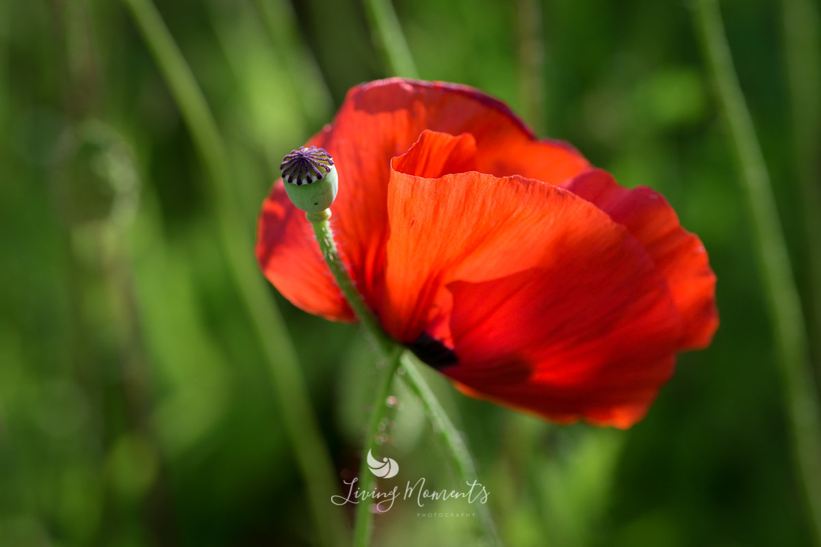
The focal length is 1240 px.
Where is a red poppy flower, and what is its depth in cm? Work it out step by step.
Location: (496, 256)
Opposite edges: (279, 180), (706, 344)
Size in the image = √((706 − 279)² + (344 − 180)²) = 457 px
Actual size ≈ 8.1 cm
Depth = focal length × actual size / size in the image = 1240 × 8.1 / 457 = 22.0 cm
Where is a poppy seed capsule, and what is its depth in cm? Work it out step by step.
Location: (309, 179)
Opposite edges: (300, 146), (320, 210)
Size in the image = √((320 − 300)² + (210 − 146)²) = 67 px
Actual size ≈ 1.0 cm
Depth = focal length × actual size / size in the image = 1240 × 1.0 / 67 = 18.5 cm
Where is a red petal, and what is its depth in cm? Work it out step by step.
Location: (368, 179)
Opposite edges: (264, 272), (491, 98)
Size in the image = √((491 − 264)² + (272 − 98)²) = 286 px
Actual size ≈ 5.3 cm
Depth = focal length × actual size / size in the image = 1240 × 5.3 / 286 = 23.0 cm
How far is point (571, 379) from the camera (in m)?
0.227
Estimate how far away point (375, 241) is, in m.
0.231
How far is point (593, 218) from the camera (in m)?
0.203
